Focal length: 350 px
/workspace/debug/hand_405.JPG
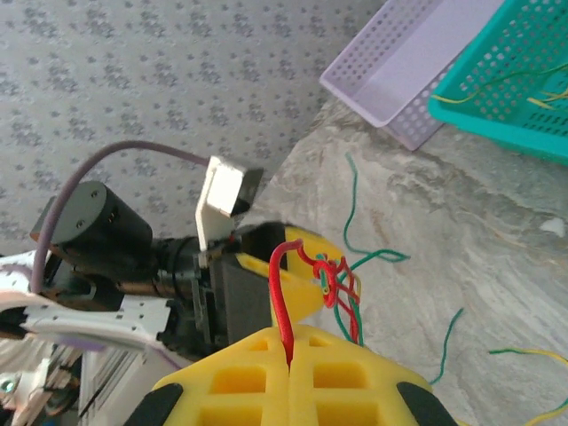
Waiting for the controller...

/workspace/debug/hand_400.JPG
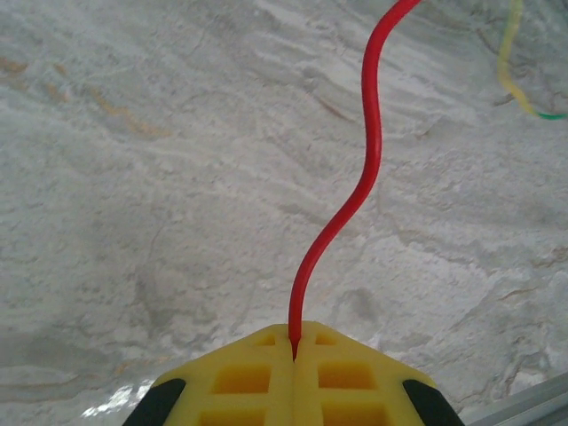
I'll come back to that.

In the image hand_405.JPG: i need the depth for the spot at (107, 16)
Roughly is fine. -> 591 millimetres
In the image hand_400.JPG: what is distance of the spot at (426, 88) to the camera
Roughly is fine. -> 205 millimetres
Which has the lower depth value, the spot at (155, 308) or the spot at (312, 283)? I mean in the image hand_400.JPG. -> the spot at (155, 308)
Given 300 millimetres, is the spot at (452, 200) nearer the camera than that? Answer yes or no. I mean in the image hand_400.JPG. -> yes
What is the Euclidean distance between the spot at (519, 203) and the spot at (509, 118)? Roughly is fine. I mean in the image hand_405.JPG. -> 113 millimetres
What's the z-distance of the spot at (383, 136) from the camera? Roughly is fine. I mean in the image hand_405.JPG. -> 578 millimetres
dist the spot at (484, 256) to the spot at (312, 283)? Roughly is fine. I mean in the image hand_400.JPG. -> 123 millimetres
